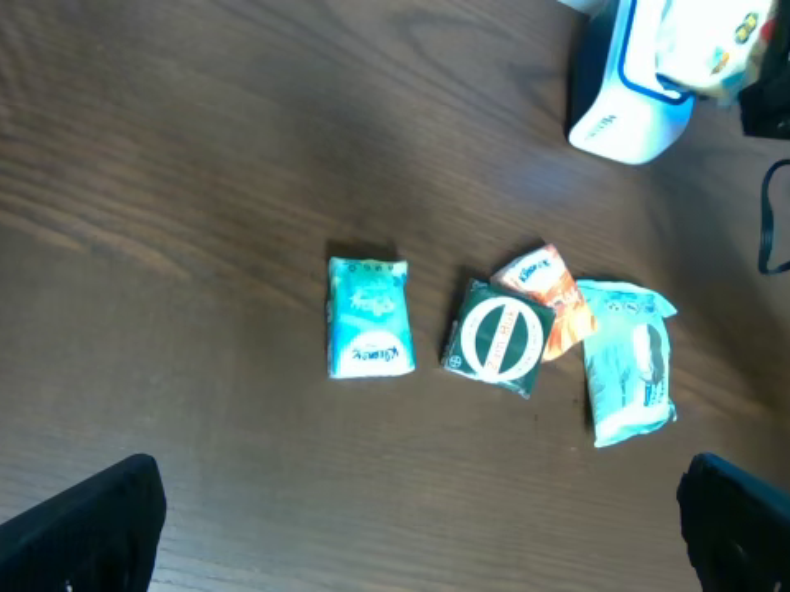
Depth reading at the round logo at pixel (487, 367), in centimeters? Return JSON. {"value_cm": 35.7}
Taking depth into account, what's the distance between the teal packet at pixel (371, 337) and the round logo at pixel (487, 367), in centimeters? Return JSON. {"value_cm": 8.3}
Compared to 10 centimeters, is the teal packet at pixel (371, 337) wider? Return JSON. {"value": false}
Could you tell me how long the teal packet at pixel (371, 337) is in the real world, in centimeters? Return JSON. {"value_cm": 7.2}
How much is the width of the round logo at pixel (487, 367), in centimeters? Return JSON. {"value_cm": 5.6}
